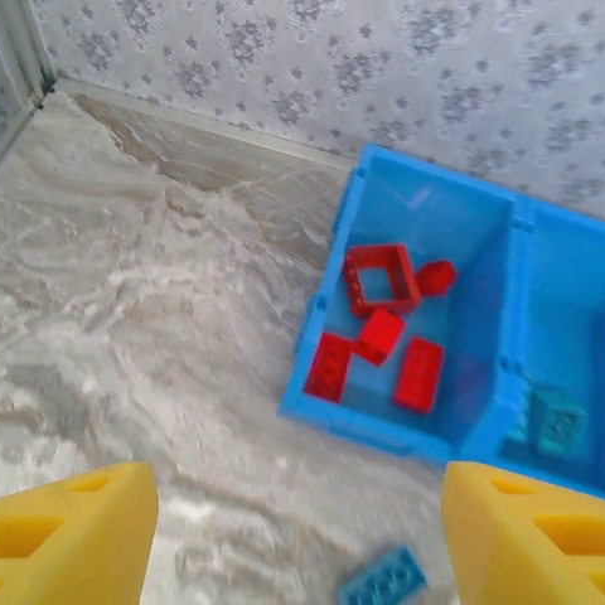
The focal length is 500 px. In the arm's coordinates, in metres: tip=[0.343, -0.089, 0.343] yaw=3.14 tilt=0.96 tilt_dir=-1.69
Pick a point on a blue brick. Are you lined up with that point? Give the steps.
Blue brick: at (393, 579)
Going straight down, the gripper lands at: (233, 553)
Offset right in the picture ≈ 0.119 m
Offset up in the picture ≈ -0.018 m
Picture right, in the arm's axes = (cos(yaw), sin(yaw)) = (cos(3.14), sin(3.14)) = (-1.000, 0.002)
Picture up, in the arm's axes = (-sin(yaw), cos(yaw)) = (-0.002, -1.000)
Move = offset right * picture right + offset up * picture up = 0.119 * (-1.000, 0.002) + (-0.018) * (-0.002, -1.000) = (-0.119, 0.018) m
New position = tip + move = (0.343, -0.089) + (-0.119, 0.018) = (0.224, -0.071) m
Distance to move = sqrt((-0.119)^2 + 0.018^2) = 0.120 m
Lined up (within 0.02 m)? 0.120 >= 0.02, so no
